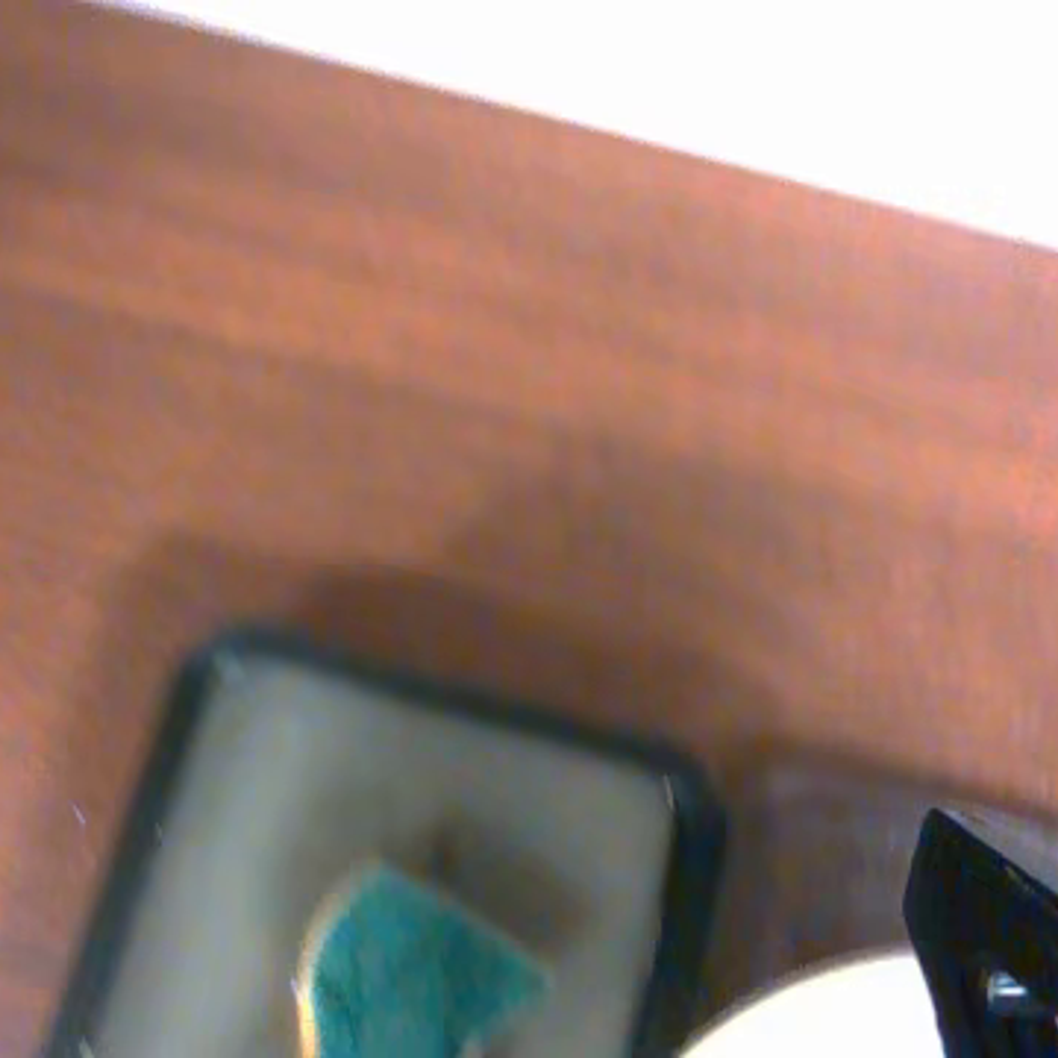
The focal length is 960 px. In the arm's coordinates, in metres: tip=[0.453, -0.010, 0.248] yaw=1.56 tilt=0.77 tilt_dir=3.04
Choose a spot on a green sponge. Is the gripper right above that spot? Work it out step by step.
Green sponge: pixel (421, 983)
Spot straight below the gripper: (381, 848)
Error right in the image ≈ 0.012 m
Error up in the image ≈ -0.040 m
Image right, in the arm's axes = (cos(yaw), sin(yaw)) = (cos(1.56), sin(1.56)) = (0.011, 1.000)
Image up, in the arm's axes = (-sin(yaw), cos(yaw)) = (-1.000, 0.011)
Move = error right × image right + error up × image up = 0.012 × (0.011, 1.000) + (-0.040) × (-1.000, 0.011) = (0.040, 0.012) m
New position = tip + move = (0.453, -0.010) + (0.040, 0.012) = (0.493, 0.002) m
Length of the move = √(0.040² + 0.012²) = 0.042 m
Lined up (within 0.02 m)? 0.042 ≥ 0.02, so no
